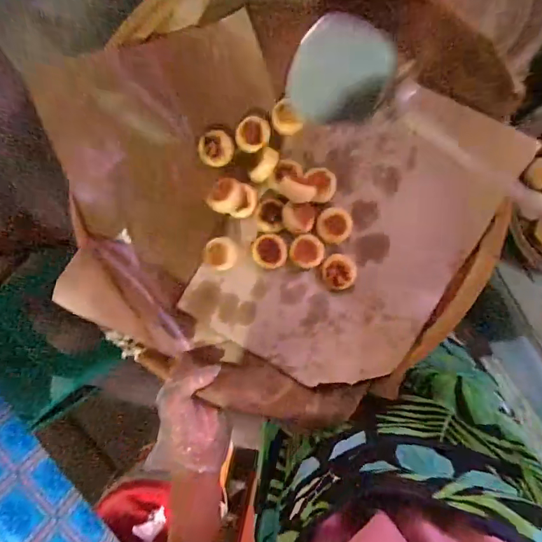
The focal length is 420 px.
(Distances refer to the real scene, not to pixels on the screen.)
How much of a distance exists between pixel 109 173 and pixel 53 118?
0.078 metres

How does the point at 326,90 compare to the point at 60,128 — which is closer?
the point at 326,90

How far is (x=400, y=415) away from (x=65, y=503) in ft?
1.903

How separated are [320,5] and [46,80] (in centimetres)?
31.2

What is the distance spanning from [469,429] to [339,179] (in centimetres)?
30.2

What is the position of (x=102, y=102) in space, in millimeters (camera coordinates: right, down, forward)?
(-188, -188, 471)

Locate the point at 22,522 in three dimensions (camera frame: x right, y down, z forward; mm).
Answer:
(-369, 374, 628)

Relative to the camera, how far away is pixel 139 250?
52.4 cm

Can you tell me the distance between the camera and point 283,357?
511 millimetres

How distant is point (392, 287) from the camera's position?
1.667ft

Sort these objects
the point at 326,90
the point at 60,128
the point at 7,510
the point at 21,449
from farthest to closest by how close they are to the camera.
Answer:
the point at 21,449 > the point at 7,510 > the point at 60,128 > the point at 326,90

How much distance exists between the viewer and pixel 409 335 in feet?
1.646

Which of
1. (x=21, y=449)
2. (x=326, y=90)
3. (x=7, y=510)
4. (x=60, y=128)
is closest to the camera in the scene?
(x=326, y=90)

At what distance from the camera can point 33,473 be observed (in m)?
0.683

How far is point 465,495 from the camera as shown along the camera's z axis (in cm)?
23.9

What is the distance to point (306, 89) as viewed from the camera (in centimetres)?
40.3

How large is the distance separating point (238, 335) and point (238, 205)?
155 mm

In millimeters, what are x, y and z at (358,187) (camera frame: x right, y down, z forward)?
(103, -98, 498)

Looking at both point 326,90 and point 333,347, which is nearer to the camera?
point 326,90

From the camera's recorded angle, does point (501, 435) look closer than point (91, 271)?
Yes

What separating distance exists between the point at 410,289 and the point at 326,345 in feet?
0.394

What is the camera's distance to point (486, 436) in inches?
16.71

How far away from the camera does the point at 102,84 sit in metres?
0.465
